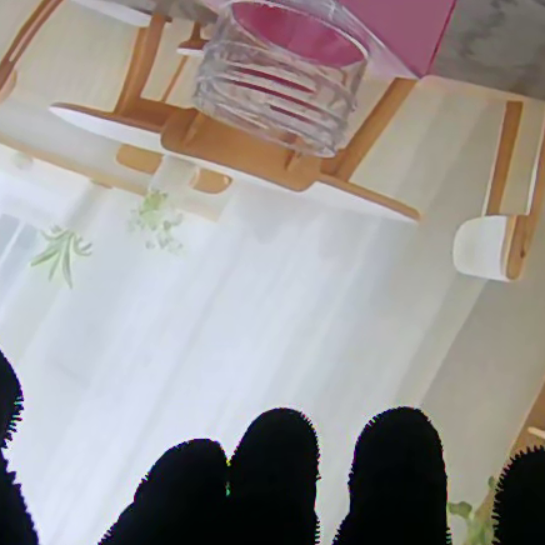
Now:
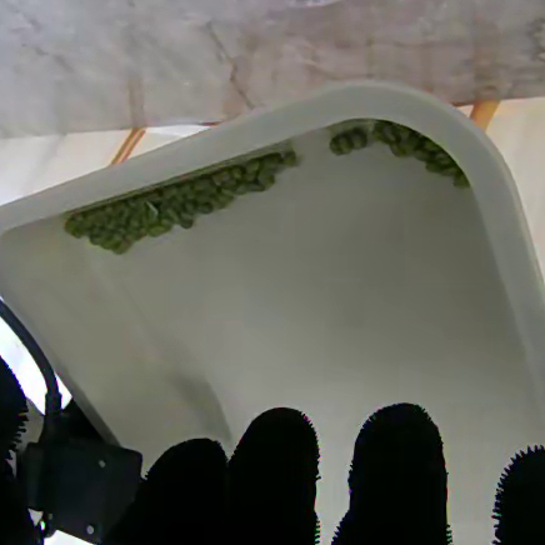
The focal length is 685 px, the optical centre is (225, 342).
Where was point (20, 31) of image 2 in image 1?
out of view
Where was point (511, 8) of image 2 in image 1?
[451, 18]
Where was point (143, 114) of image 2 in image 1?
out of view
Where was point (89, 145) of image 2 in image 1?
out of view
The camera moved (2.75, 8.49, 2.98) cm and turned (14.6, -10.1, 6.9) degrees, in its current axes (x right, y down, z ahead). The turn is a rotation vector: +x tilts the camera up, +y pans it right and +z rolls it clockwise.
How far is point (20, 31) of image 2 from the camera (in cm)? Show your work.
Match in image 1: out of view, so can't triangulate
Depth ≈ 59.1 cm
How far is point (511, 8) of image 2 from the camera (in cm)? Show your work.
Match in image 1: (451, 18)
Lens distortion: small
With the camera's turn undone = (451, 18) rotated by (-14.6, 10.1, -6.9) degrees = (536, 167)
Disparity in y = 167 - 8 = 159 px
Pixels from centre = 167 - 342 = -175 px
Depth = (focal length · move down - pixels from centre · move ahead) / disparity = (685 · 8.49 - (-175) · 2.98) / 159 = (5815.65 - (-521.5)) / 159 = 6337.15 / 159 = 39.9 cm
